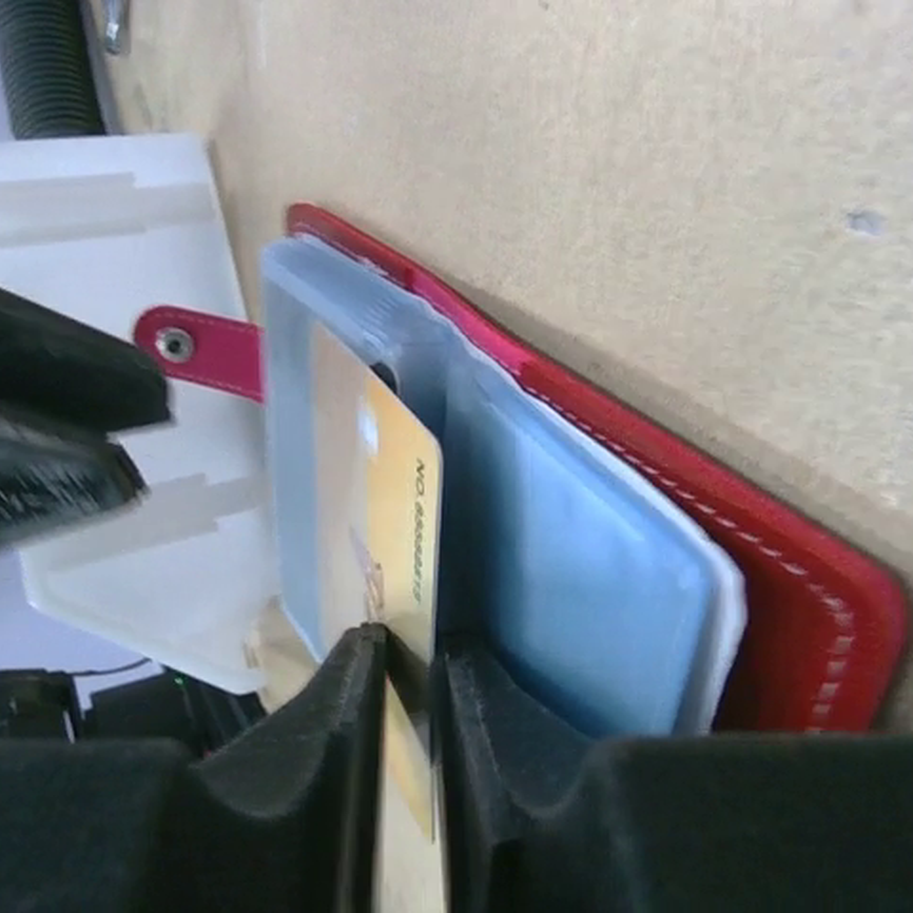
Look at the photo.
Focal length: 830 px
Input: What's the spacing between the jaw tips and the red card holder at column 826, row 603? I need it in m.
Output: roughly 0.082 m
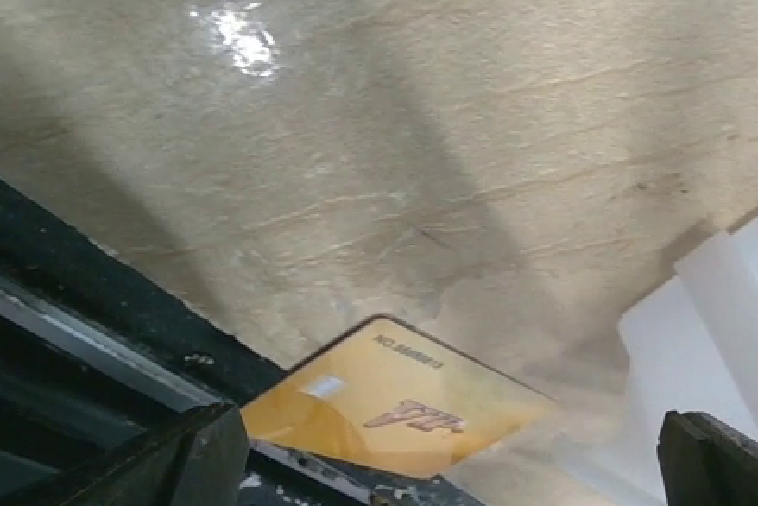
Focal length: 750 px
Input: What's the spacing between the jaw tips and the yellow card at column 394, row 406? I need it in m.
Output: roughly 0.054 m
